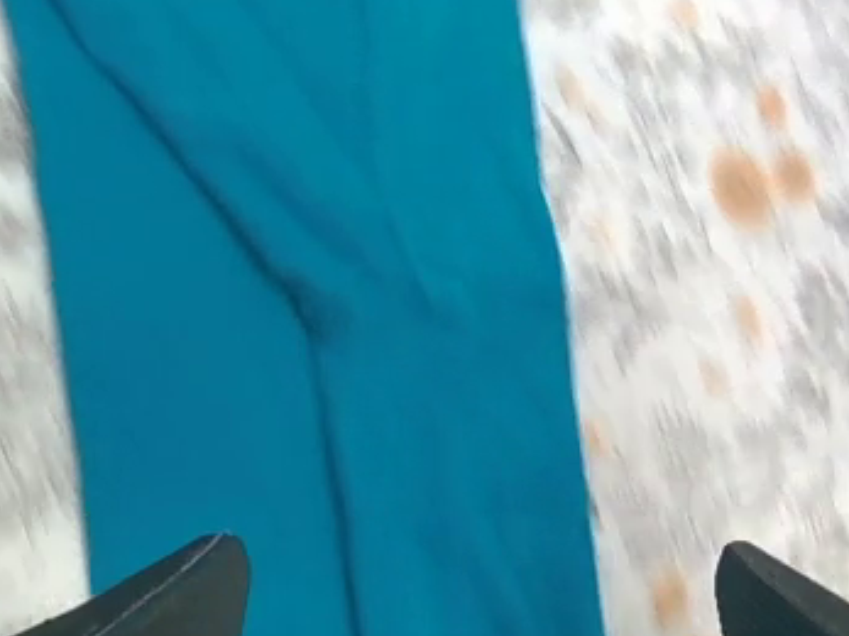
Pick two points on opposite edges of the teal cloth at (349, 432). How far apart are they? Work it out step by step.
Actual size ≈ 19.6 cm
Endpoints: (85, 468), (570, 402)
Size in pixels = √((570 - 85)² + (468 - 402)²) = 489 px
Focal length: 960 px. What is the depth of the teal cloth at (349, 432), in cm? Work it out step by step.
Depth = focal length × actual size / size in pixels = 960 × 19.6 / 489 = 38.5 cm
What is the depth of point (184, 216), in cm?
33.6
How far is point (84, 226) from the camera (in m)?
0.321
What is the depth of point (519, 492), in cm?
39.7
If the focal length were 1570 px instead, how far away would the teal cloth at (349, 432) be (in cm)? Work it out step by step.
Depth = focal length × actual size / size in pixels = 1570 × 19.6 / 489 = 62.9 cm
